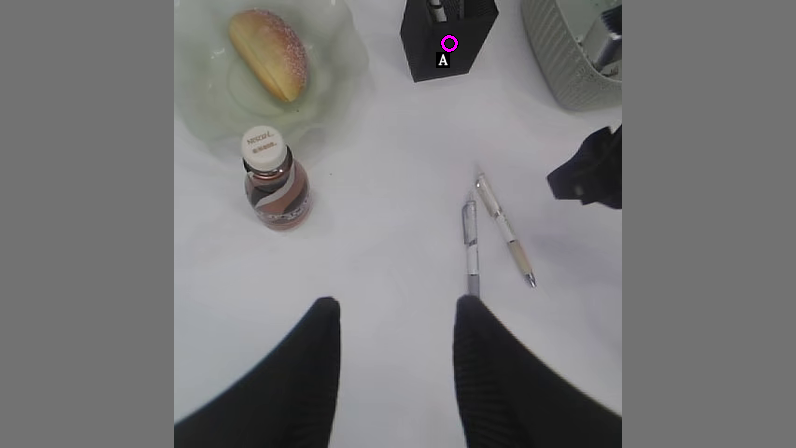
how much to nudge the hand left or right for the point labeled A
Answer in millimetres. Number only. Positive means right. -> +59
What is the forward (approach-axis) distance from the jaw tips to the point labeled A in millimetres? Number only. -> 422
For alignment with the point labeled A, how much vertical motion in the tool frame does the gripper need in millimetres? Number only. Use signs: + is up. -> +61
